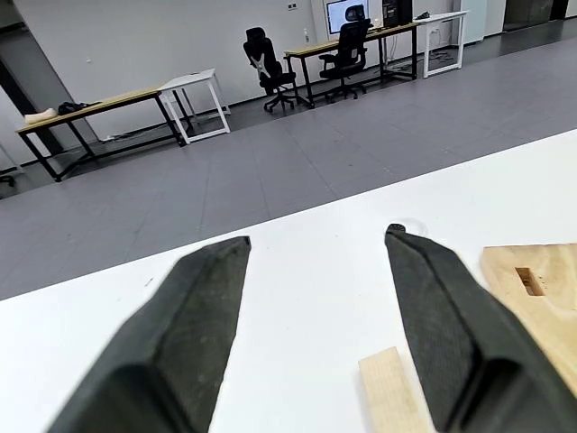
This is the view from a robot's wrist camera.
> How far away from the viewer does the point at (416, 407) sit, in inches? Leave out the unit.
9
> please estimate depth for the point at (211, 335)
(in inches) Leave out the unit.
3
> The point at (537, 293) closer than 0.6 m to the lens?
yes
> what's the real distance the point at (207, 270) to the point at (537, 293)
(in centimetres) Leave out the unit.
32
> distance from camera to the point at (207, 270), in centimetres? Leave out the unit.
7
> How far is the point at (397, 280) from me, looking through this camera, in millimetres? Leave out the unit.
90
